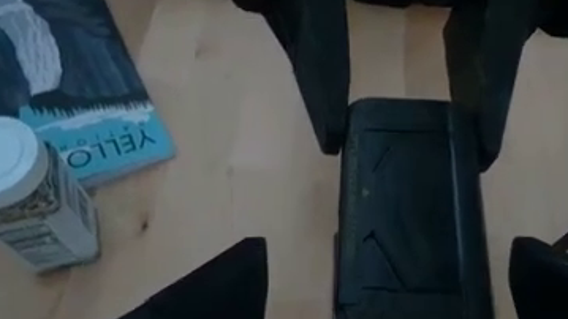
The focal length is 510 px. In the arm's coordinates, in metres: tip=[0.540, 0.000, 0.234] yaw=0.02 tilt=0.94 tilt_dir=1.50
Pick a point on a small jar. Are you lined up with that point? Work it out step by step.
Small jar: at (5, 176)
Going straight down, the gripper lands at: (392, 253)
Offset right in the image ≈ -0.153 m
Offset up in the image ≈ 0.080 m
Image right, in the arm's axes = (cos(yaw), sin(yaw)) = (cos(0.02), sin(0.02)) = (1.000, 0.020)
Image up, in the arm's axes = (-sin(yaw), cos(yaw)) = (-0.020, 1.000)
Move = offset right · image right + offset up · image up = -0.153 · (1.000, 0.020) + 0.080 · (-0.020, 1.000) = (-0.155, 0.077) m
Goal = tip + move = (0.540, 0.000) + (-0.155, 0.077) = (0.385, 0.077) m
Distance to move = √((-0.155)² + 0.077²) = 0.173 m
Lined up (within 0.02 m)? 0.173 ≥ 0.02, so no
